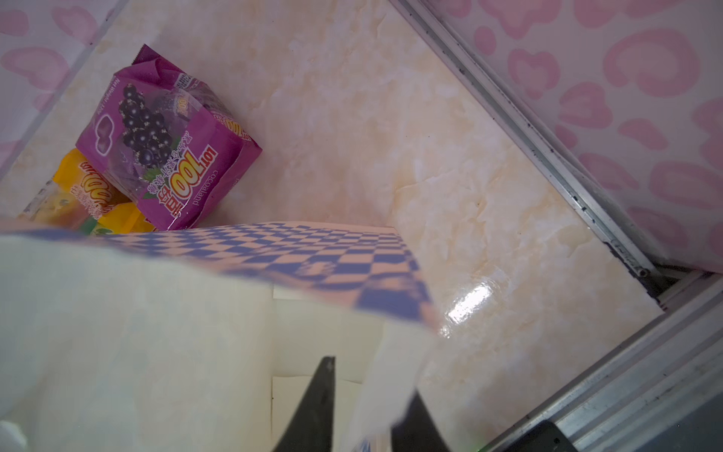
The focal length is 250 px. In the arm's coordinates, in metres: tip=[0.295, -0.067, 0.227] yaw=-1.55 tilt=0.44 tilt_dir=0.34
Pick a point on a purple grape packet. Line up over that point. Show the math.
Purple grape packet: at (164, 140)
Going straight down, the gripper lands at: (383, 261)
Error right in the image ≈ -0.221 m
Error up in the image ≈ 0.127 m
Image right, in the arm's axes = (cos(yaw), sin(yaw)) = (cos(-1.55), sin(-1.55)) = (0.021, -1.000)
Image up, in the arm's axes = (-sin(yaw), cos(yaw)) = (1.000, 0.021)
Move = error right × image right + error up × image up = -0.221 × (0.021, -1.000) + 0.127 × (1.000, 0.021) = (0.122, 0.224) m
New position = tip + move = (0.295, -0.067) + (0.122, 0.224) = (0.417, 0.157) m
Length of the move = √(0.122² + 0.224²) = 0.255 m
Lined up already (within 0.02 m)? 0.255 ≥ 0.02, so no
